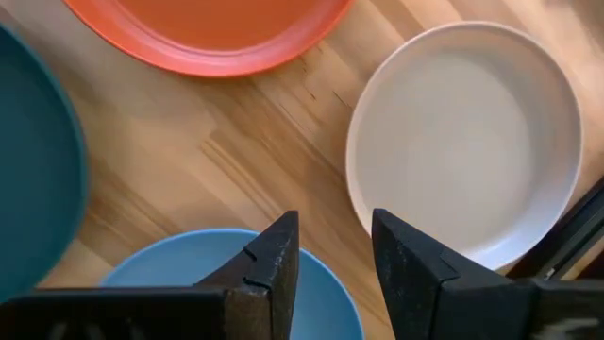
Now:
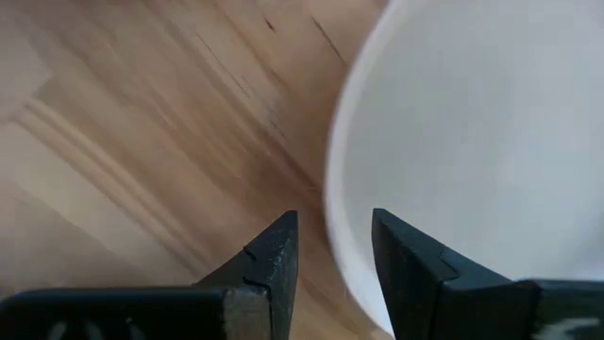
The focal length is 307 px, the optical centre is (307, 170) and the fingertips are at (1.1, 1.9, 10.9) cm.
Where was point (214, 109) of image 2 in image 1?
[289, 138]
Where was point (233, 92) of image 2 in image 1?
[298, 129]
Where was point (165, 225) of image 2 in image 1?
[263, 198]
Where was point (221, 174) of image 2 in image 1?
[293, 172]
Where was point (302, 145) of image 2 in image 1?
[333, 154]
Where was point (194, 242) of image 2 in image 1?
[277, 207]
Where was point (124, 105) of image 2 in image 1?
[247, 138]
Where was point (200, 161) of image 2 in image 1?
[282, 165]
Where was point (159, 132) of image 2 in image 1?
[263, 151]
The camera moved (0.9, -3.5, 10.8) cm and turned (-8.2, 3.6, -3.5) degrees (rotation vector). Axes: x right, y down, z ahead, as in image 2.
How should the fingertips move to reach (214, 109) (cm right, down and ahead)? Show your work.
Match in image 1: (289, 138)
Lens distortion: small
Corrected for the turn = (289, 138) rotated by (8.2, -3.6, 3.5) degrees = (272, 91)
Disparity in x = 272 − 214 = 58 px
Pixels from centre = 272 − 307 = -35 px
Depth = (focal length × move right − pixels from centre × move ahead) / disparity = (307 × 0.9 − (-35) × 10.8) / 58 = (276.3 − (-378)) / 58 = 654.3 / 58 = 11.3 cm
Right of the camera = (x − centre x) × depth / focal length = (214 − 307) × 11.3 / 307 = -3.4 cm
Down from the camera = (y − centre y) × depth / focal length = (109 − 170) × 11.3 / 307 = -2.2 cm
Offset = (right, down, depth) − fingertips = (-3.4, -2.2, 11.3) − (1.1, 1.9, 10.9) = (-4.5, -4.1, 0.4) cm
Between the fingers? no
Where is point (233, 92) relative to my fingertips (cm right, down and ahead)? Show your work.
Match in image 1: (298, 129)
Lens distortion: small
Corrected for the turn = (298, 129) rotated by (8.2, -3.6, 3.5) degrees = (282, 82)
Disparity in x = 282 − 233 = 49 px
Pixels from centre = 282 − 307 = -25 px
Depth = (focal length × move right − pixels from centre × move ahead) / disparity = (307 × 0.9 − (-25) × 10.8) / 49 = (276.3 − (-270)) / 49 = 546.3 / 49 = 11.1 cm
Right of the camera = (x − centre x) × depth / focal length = (233 − 307) × 11.1 / 307 = -2.7 cm
Down from the camera = (y − centre y) × depth / focal length = (92 − 170) × 11.1 / 307 = -2.8 cm
Offset = (right, down, depth) − fingertips = (-2.7, -2.8, 11.1) − (1.1, 1.9, 10.9) = (-3.8, -4.7, 0.2) cm
Between the fingers? no
